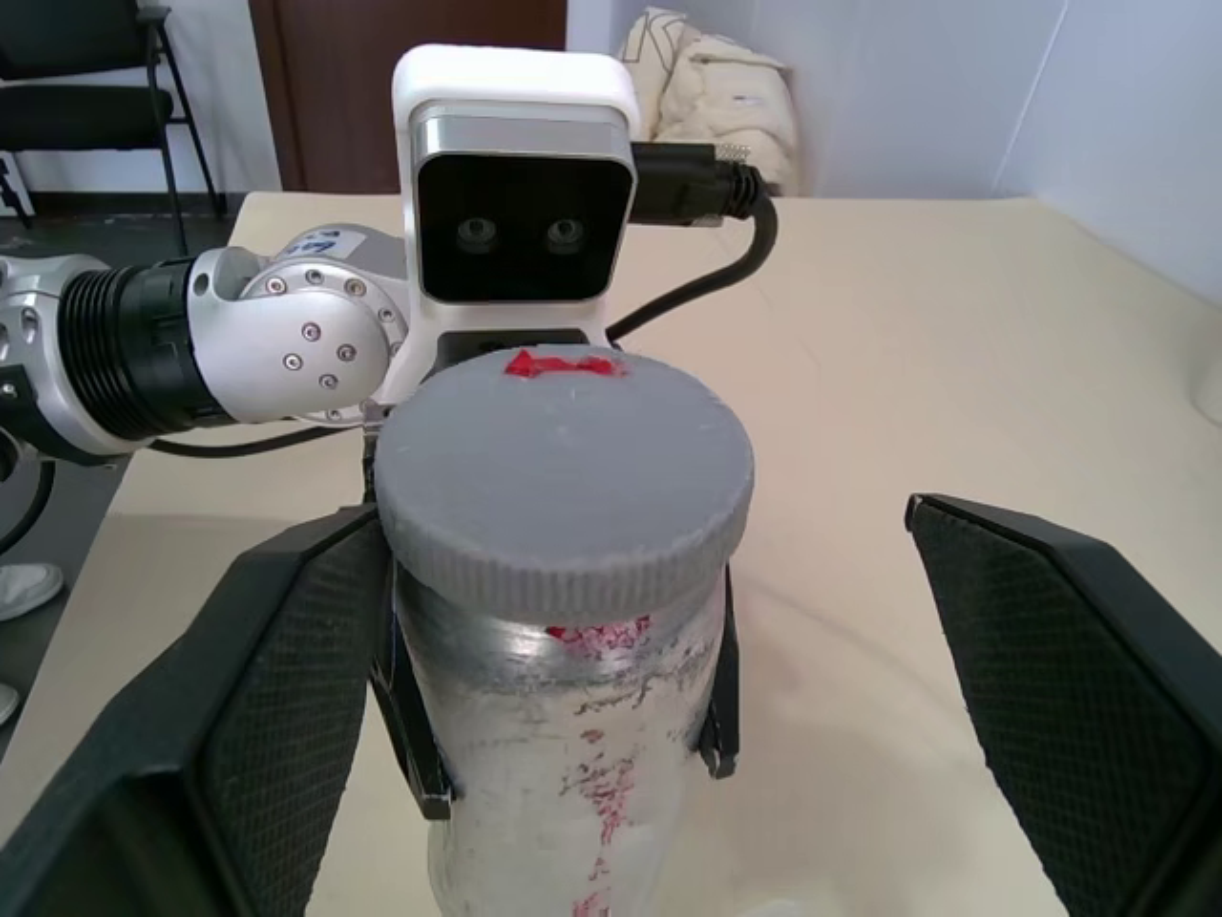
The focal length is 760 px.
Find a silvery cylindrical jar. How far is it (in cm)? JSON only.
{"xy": [566, 486], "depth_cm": 8.5}
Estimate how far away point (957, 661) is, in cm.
9.3
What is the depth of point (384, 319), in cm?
22.5
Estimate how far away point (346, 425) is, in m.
0.25
